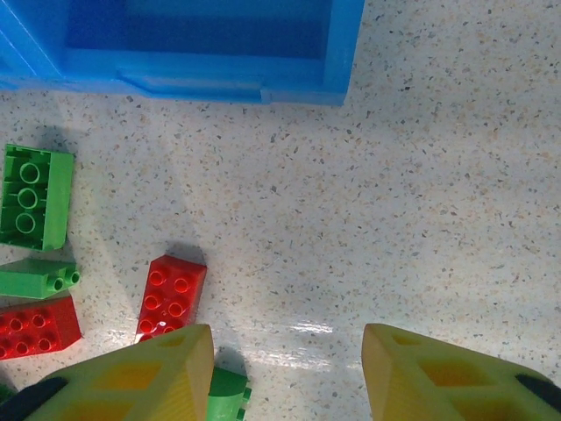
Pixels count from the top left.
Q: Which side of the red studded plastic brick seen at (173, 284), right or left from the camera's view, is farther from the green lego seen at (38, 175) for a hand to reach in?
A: Right.
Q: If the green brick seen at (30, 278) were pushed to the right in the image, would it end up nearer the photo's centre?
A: Yes.
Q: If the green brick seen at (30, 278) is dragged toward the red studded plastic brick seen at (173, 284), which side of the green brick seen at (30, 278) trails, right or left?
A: Left.
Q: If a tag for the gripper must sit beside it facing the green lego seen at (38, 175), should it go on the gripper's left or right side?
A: Left.
